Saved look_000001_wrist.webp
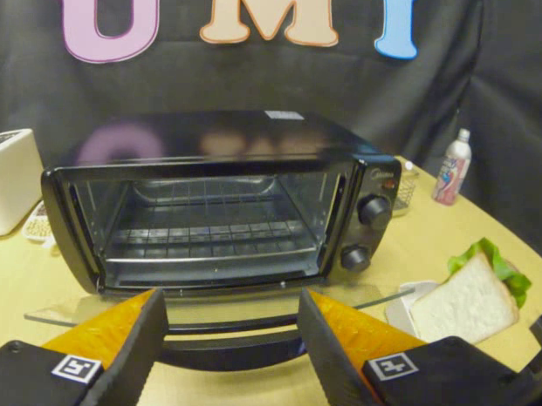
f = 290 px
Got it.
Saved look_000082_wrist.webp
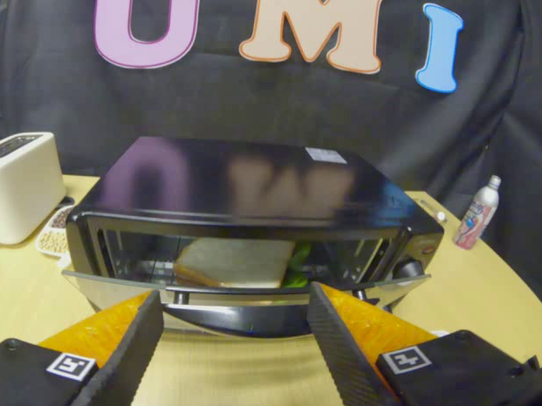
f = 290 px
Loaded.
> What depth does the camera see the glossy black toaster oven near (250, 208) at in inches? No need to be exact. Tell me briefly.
Depth: 9in.
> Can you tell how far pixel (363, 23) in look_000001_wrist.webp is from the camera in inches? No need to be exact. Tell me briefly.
23in or so.
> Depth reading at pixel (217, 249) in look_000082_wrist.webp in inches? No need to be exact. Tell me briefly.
Around 11in.
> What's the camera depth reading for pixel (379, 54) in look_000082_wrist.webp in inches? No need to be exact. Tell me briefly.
Somewhere near 23in.
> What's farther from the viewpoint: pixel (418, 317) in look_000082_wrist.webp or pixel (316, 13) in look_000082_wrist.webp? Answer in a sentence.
Pixel (316, 13) in look_000082_wrist.webp is further away.
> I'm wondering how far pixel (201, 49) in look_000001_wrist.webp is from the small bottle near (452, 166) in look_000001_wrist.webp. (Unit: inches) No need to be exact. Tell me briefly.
Around 26in, point to point.
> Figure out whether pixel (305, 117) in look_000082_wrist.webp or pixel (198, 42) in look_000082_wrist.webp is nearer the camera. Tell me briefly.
Going with pixel (198, 42) in look_000082_wrist.webp.
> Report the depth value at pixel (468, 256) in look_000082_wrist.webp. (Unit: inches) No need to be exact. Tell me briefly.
About 21in.
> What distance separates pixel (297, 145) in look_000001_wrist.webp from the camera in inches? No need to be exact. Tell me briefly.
10in, roughly.
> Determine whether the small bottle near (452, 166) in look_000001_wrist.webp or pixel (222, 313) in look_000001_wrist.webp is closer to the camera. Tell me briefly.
Looks like pixel (222, 313) in look_000001_wrist.webp.
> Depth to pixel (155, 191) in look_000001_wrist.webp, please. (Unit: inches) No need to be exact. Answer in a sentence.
The depth is 17in.
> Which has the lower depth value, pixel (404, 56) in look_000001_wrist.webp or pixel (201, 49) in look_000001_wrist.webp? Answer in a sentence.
It looks like pixel (201, 49) in look_000001_wrist.webp is nearer.
